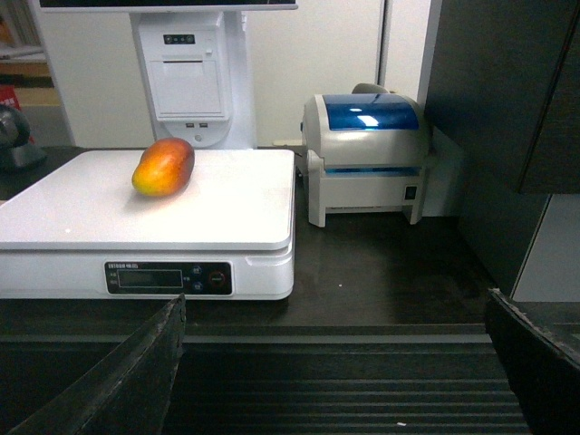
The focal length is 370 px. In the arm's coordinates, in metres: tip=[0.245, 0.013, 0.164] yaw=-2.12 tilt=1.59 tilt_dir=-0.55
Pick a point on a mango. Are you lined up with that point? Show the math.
Mango: pixel (164, 167)
Spot straight below the gripper: below the image
Error right in the image ≈ -0.168 m
Error up in the image ≈ 0.328 m
Image right, in the arm's axes = (cos(yaw), sin(yaw)) = (cos(-2.12), sin(-2.12)) = (-0.522, -0.853)
Image up, in the arm's axes = (-sin(yaw), cos(yaw)) = (0.853, -0.522)
Move = error right × image right + error up × image up = -0.168 × (-0.522, -0.853) + 0.328 × (0.853, -0.522) = (0.367, -0.028) m
Goal = tip + move = (0.245, 0.013) + (0.367, -0.028) = (0.612, -0.015) m
Length of the move = √(0.367² + (-0.028)²) = 0.368 m
Lined up (within 0.02 m)? 0.368 ≥ 0.02, so no
